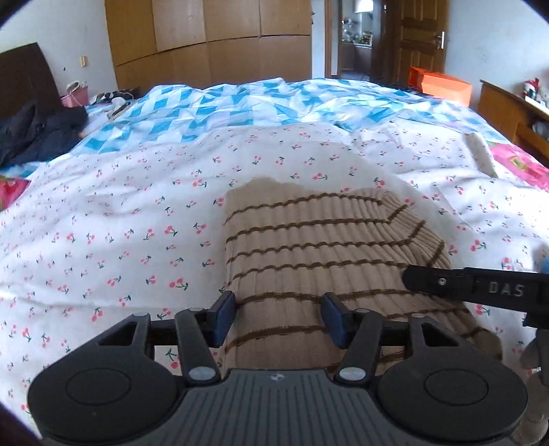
point (214, 154) range from camera: 34.4 centimeters.
point (94, 274) range from camera: 22.6 centimeters.
point (205, 307) range from camera: 19.8 centimeters.
point (187, 360) range from camera: 6.4 centimeters.
